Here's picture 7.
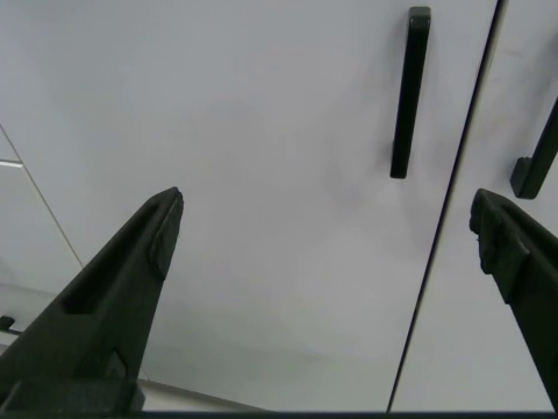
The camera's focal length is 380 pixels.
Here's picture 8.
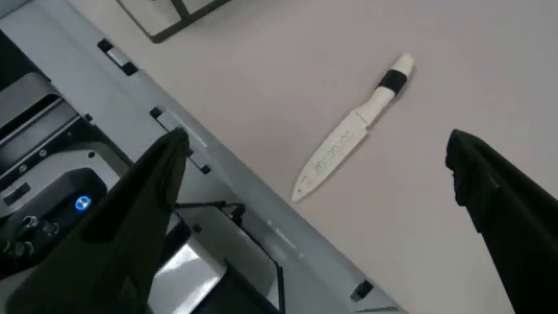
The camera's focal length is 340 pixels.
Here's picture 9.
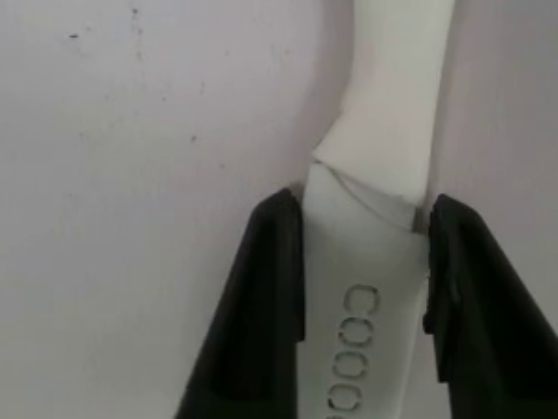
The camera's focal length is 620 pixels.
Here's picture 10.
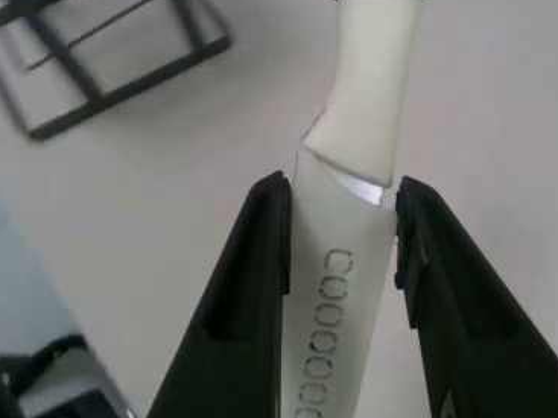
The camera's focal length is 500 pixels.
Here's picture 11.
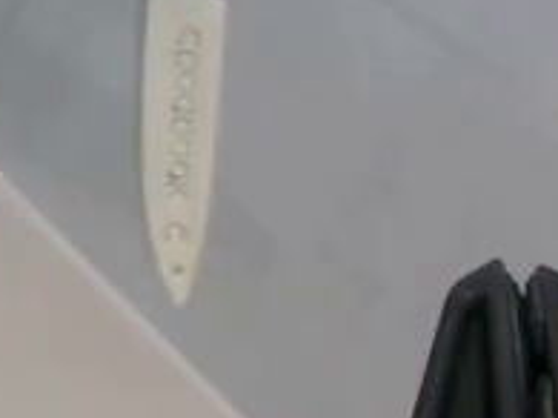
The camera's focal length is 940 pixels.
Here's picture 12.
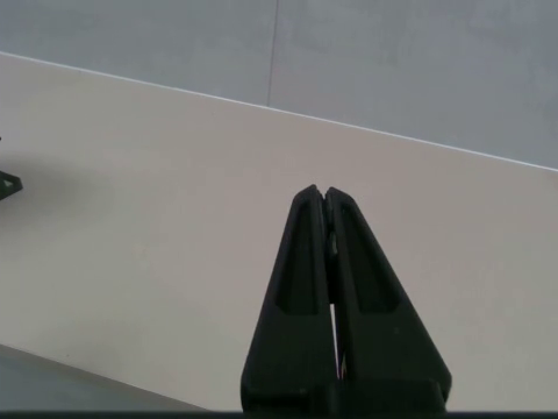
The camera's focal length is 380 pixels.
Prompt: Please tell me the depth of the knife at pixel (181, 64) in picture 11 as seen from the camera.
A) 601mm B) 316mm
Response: B

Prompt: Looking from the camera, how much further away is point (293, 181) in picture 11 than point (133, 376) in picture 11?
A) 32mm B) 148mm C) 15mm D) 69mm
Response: B

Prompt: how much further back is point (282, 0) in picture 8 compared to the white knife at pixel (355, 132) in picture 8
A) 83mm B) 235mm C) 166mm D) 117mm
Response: A

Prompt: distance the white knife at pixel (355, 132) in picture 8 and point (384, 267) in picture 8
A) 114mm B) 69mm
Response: A

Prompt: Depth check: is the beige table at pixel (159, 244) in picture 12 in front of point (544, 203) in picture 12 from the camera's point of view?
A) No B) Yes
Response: B

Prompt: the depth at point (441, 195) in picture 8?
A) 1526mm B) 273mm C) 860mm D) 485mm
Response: B

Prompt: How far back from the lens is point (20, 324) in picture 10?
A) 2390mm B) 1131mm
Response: B

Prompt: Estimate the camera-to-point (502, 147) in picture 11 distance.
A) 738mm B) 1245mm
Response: A

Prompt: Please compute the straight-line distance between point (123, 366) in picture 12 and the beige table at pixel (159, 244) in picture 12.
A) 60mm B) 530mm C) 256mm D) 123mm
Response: D

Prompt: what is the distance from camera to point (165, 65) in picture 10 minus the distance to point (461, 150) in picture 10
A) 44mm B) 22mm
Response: A

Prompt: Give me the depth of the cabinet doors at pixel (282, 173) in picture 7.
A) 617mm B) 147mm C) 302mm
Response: C

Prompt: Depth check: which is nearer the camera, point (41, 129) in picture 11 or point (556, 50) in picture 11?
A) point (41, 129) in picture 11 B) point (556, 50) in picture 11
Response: B

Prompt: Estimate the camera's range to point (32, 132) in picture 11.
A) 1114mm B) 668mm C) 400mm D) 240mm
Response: A

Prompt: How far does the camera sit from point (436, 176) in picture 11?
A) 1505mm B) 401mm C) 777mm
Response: C

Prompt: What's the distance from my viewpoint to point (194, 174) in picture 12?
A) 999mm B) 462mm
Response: B

